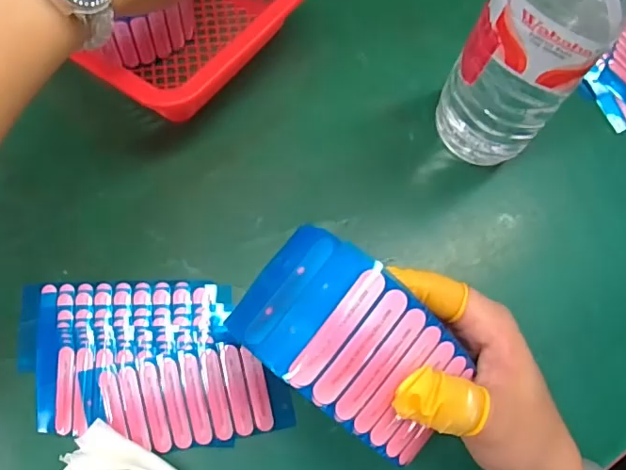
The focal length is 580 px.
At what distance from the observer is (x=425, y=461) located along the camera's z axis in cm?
31.9

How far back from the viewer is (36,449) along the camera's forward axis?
0.959ft

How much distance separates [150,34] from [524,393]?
30.3 centimetres

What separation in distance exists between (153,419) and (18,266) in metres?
0.130

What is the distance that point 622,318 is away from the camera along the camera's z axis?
36.6cm

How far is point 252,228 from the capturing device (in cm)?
35.1

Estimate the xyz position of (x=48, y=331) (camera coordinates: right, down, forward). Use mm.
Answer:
(-155, 55, 313)

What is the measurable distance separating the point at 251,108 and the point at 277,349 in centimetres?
20.7

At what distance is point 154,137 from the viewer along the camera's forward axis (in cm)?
36.3

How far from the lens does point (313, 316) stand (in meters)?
0.217

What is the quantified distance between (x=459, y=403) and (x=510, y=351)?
5.1 centimetres

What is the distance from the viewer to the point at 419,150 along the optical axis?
0.383 m

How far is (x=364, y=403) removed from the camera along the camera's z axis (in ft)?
0.712

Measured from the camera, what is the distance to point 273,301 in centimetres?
22.5

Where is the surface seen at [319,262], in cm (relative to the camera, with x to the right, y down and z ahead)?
(0.3, 1.1, 22.4)

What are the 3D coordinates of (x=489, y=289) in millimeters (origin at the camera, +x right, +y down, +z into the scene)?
(114, 31, 357)
